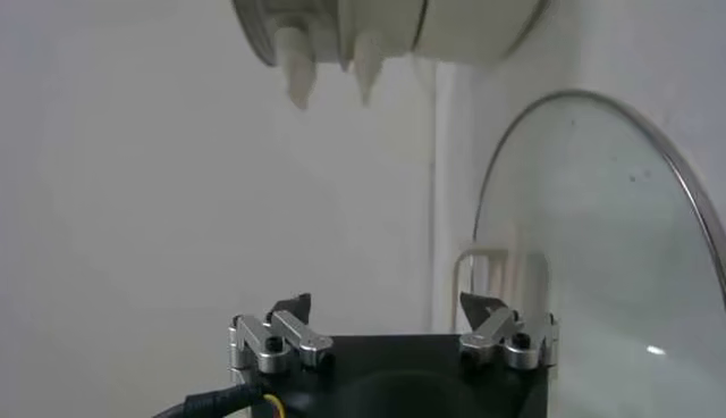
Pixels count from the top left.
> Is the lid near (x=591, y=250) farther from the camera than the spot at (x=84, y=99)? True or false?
false
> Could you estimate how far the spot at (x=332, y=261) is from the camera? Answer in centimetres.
64.2 cm
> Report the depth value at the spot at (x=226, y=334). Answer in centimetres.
63.9 cm
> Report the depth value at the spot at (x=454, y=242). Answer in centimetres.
50.5 cm
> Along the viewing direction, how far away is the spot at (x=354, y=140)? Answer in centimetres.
64.1 cm
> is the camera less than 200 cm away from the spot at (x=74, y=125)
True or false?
true
